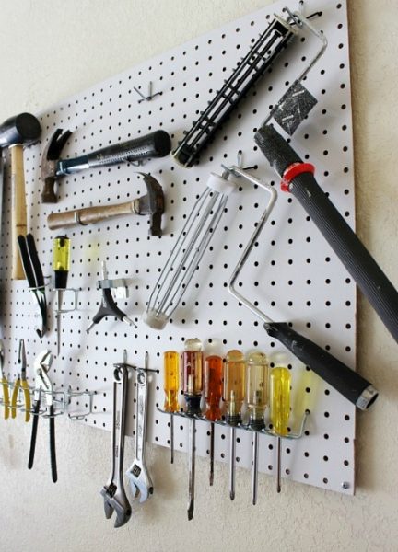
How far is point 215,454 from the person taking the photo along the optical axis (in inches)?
31.7

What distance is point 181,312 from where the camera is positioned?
2.87 ft

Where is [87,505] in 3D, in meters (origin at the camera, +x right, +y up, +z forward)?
(-0.25, -0.52, 1.08)

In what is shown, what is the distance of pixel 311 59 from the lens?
724mm

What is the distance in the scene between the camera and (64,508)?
3.70ft

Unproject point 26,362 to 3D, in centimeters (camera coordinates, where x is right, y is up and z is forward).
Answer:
(-43, -21, 118)

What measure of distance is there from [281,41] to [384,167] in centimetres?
26

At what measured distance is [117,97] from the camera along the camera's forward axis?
1.03 metres

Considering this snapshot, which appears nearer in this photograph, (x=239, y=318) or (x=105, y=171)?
(x=239, y=318)

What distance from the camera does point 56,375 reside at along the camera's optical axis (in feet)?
3.65

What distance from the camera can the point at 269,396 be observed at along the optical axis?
73cm

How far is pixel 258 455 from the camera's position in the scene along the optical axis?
74 cm

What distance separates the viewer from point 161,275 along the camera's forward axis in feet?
2.97

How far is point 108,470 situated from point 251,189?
683 millimetres

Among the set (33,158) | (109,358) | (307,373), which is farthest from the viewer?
(33,158)

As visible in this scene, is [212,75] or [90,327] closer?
[212,75]

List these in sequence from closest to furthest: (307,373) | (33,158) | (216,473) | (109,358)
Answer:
1. (307,373)
2. (216,473)
3. (109,358)
4. (33,158)

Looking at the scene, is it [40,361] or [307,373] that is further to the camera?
[40,361]

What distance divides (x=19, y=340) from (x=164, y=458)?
53 cm

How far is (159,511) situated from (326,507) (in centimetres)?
36

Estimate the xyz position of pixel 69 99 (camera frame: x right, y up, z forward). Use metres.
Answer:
(-0.32, 0.43, 1.15)

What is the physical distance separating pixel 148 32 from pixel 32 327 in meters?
0.74

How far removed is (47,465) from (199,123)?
2.96 feet
